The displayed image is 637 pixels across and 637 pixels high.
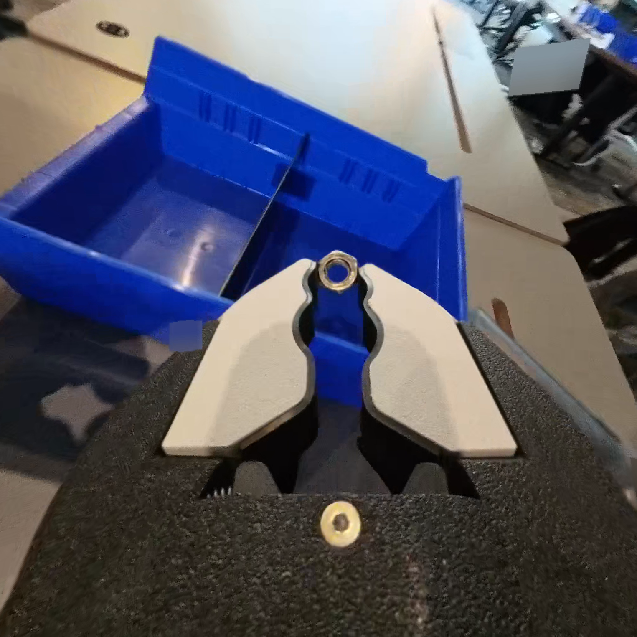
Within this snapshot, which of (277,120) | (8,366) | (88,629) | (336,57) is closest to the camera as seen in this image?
(88,629)

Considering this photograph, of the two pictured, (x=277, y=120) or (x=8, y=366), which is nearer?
(x=8, y=366)

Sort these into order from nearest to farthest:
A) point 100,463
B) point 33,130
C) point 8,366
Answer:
1. point 100,463
2. point 8,366
3. point 33,130

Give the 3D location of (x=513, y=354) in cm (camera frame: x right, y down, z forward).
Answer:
(19.3, 3.4, 32.2)

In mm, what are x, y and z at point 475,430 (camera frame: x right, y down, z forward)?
(31, 21, 65)

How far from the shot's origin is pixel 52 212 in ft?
0.774

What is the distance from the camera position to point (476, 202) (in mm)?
467

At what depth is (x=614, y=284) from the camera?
5.134 feet

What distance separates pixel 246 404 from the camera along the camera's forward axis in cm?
7.3

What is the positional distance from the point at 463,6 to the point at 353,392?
645.6cm

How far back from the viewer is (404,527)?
50mm

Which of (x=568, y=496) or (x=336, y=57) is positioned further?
(x=336, y=57)

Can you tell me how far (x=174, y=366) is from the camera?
8.4cm

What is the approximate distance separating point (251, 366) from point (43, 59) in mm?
483

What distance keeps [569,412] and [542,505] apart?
0.322 meters

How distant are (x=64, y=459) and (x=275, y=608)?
0.215 m

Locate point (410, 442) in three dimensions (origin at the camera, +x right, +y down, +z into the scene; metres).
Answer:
(0.018, 0.024, 0.066)

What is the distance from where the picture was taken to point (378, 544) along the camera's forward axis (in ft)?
0.159

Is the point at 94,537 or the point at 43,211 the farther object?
the point at 43,211

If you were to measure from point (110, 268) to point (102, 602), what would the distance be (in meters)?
0.146

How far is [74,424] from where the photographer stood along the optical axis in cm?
21.4

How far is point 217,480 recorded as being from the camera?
0.207ft

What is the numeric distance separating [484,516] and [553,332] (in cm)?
41.9
